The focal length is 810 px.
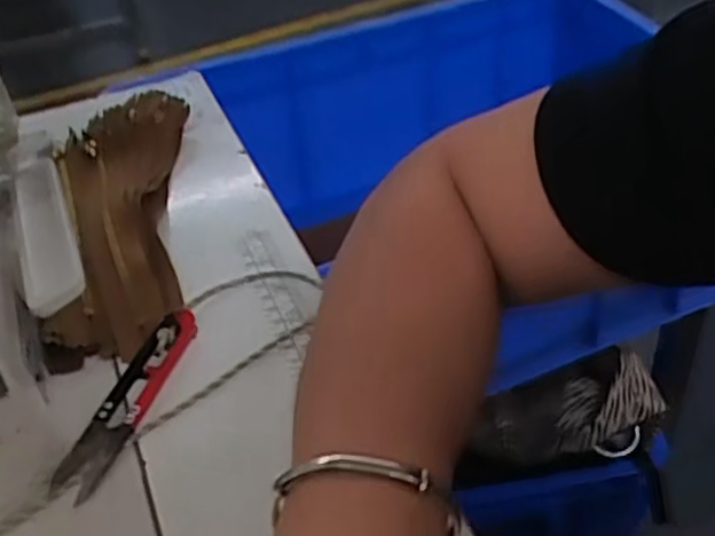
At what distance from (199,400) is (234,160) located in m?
0.195

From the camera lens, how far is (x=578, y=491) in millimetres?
794

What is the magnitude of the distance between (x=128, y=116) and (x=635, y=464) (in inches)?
23.09

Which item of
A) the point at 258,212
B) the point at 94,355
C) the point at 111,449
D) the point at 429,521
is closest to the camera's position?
the point at 429,521

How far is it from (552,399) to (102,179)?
508mm

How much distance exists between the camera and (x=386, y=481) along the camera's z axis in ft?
0.844

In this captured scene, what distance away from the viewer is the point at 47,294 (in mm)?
339

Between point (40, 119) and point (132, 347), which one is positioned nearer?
point (132, 347)

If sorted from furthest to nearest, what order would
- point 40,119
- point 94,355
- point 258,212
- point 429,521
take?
1. point 40,119
2. point 258,212
3. point 94,355
4. point 429,521

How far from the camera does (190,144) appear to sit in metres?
0.545

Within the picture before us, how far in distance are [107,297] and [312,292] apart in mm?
102

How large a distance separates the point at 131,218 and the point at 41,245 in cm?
9.3

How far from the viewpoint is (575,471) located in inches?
31.02

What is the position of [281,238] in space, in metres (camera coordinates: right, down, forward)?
(-0.041, -0.016, 0.443)

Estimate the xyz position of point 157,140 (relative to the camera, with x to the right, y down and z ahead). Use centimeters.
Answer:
(-12.2, -7.8, 50.4)

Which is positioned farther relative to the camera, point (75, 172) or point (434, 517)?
point (75, 172)

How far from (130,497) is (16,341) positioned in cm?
8.0

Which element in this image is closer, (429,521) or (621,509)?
(429,521)

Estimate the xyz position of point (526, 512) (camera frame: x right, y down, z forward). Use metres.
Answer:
(0.168, 0.243, 0.795)

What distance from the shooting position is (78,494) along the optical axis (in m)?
0.343

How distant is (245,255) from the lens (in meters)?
0.448

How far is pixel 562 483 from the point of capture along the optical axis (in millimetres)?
788

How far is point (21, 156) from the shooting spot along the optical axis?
550 millimetres
